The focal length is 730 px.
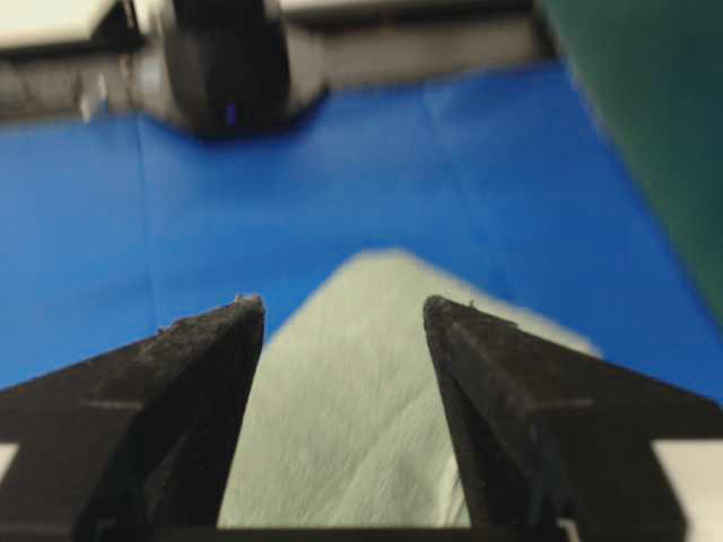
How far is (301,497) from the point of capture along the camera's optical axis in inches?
16.57

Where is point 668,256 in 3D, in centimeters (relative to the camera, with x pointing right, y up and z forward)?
(26.2, 2.1, 61.6)

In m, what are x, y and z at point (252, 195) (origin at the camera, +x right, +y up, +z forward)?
(-0.094, 0.077, 0.659)

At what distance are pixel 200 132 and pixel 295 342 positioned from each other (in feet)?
1.022

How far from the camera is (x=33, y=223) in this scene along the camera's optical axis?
62.5 cm

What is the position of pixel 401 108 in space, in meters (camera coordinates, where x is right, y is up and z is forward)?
(0.046, 0.179, 0.761)

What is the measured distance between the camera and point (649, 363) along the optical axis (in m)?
0.538

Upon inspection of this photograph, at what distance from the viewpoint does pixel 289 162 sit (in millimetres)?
694

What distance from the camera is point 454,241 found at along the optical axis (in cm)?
62.3

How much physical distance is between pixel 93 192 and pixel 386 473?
0.390m

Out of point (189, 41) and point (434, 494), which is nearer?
point (434, 494)

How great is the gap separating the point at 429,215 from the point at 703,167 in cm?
22.1

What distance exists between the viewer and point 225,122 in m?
0.729

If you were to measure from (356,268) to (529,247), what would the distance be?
170mm

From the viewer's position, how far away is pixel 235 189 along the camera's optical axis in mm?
664

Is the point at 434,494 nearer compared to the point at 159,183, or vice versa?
the point at 434,494

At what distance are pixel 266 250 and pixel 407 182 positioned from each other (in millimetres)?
153

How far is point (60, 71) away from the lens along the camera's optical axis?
795 millimetres

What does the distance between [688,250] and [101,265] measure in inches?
18.83

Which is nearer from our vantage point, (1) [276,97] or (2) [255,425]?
(2) [255,425]

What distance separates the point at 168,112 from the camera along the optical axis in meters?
0.736
